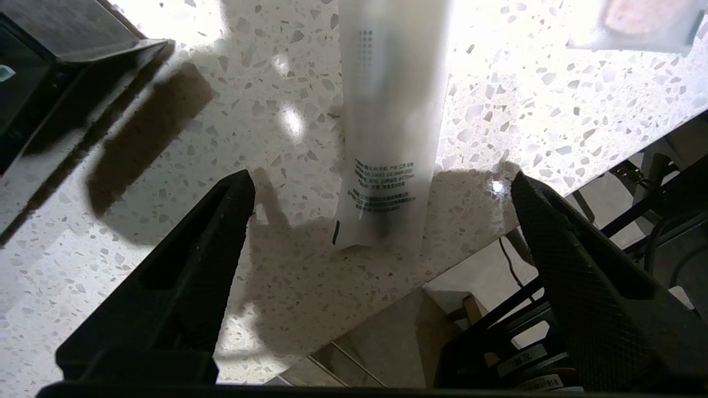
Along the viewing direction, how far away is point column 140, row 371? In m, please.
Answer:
Estimated at 0.063 m.
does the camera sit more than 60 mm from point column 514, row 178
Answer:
yep
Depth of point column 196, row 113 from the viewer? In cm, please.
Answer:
Around 12.7 cm.
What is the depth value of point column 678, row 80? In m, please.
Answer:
The depth is 0.123 m.
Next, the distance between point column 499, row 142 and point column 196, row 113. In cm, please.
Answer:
Just about 11.0 cm.
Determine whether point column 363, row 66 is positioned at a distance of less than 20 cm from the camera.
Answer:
yep
